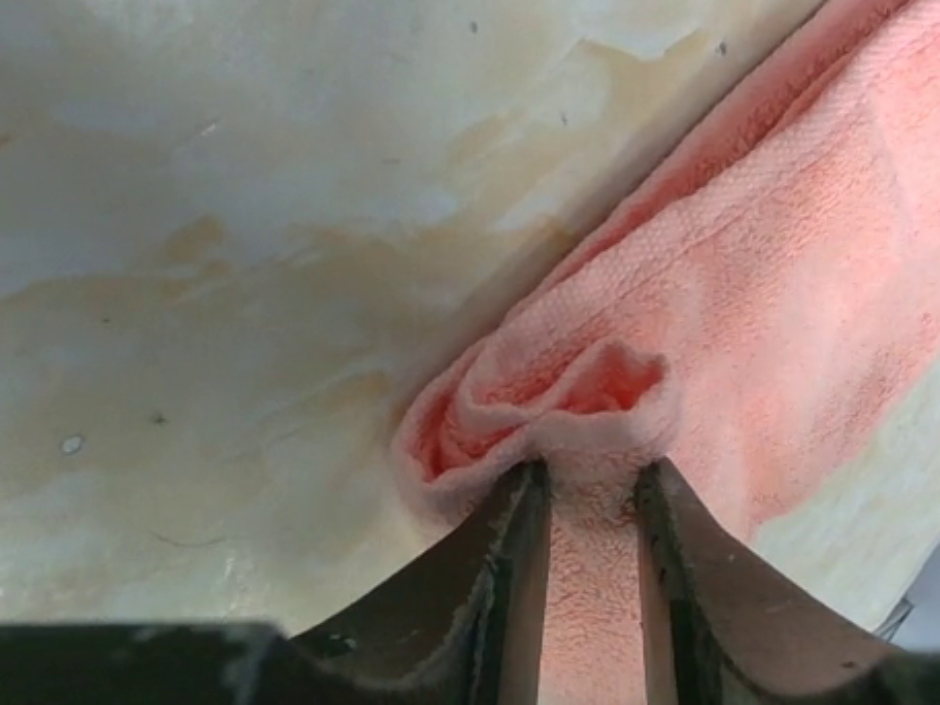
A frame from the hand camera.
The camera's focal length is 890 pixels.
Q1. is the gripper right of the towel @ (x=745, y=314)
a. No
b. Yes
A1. a.

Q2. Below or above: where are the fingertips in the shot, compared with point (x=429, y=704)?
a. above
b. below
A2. a.

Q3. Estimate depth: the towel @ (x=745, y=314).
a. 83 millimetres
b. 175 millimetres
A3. b.

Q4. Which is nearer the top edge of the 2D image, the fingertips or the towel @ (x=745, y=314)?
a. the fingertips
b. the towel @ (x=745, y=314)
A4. b.

